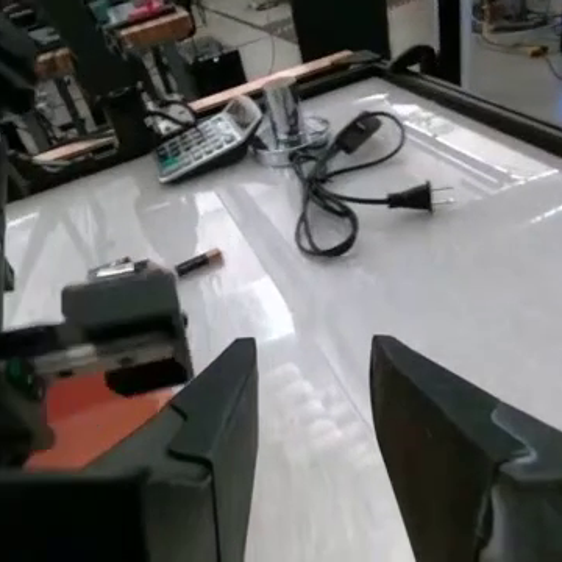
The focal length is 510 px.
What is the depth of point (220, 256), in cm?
44.4
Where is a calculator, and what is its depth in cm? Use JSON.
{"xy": [206, 147], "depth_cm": 60.9}
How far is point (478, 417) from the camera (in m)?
0.07
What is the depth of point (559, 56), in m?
2.92
